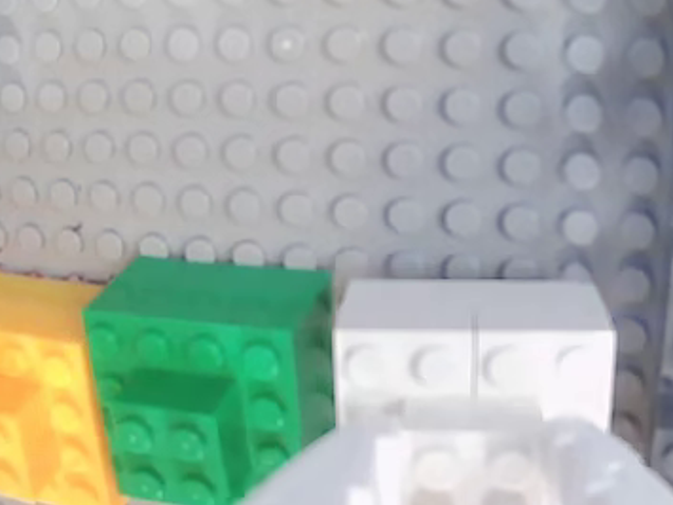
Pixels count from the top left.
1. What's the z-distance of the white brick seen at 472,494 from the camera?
Close to 11.4 centimetres.
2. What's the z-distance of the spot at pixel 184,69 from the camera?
Close to 15.2 centimetres.
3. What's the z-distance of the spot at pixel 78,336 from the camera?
Close to 15.3 centimetres.
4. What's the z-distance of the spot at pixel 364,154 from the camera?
Close to 14.9 centimetres.
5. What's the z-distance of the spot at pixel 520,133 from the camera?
Close to 14.1 centimetres.
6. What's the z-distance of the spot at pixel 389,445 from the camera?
Close to 11.3 centimetres.
